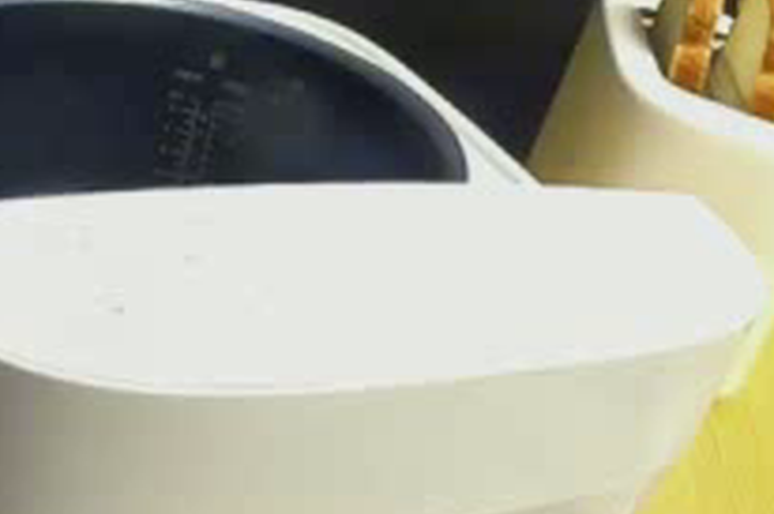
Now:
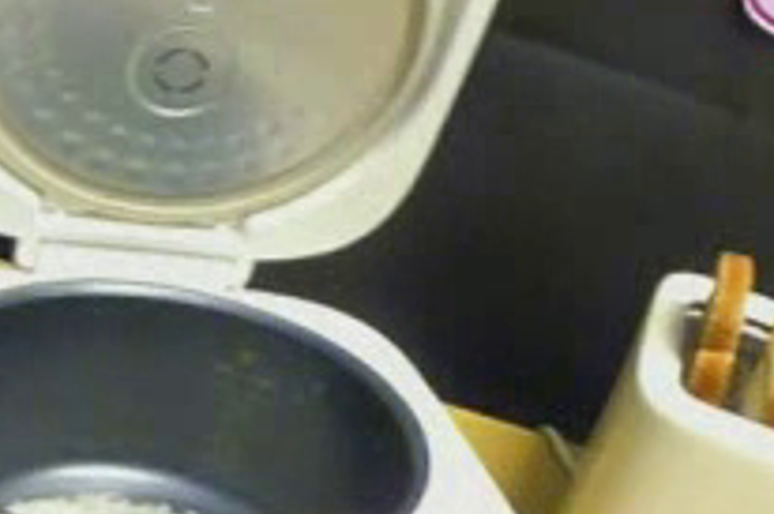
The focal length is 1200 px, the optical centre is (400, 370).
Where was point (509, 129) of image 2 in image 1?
out of view
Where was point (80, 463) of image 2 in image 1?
[34, 202]
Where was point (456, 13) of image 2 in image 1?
out of view
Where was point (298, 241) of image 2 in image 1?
out of view
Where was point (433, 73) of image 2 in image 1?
out of view
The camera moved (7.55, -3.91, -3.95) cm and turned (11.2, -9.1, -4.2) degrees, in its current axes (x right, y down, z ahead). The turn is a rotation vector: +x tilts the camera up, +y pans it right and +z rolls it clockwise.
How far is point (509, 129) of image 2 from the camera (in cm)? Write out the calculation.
Same point in image 1: out of view, so can't triangulate
Depth: about 78.4 cm
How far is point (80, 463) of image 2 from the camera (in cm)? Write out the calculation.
Same point in image 1: (34, 202)
Lens distortion: too large to triangulate
Depth: about 53.0 cm
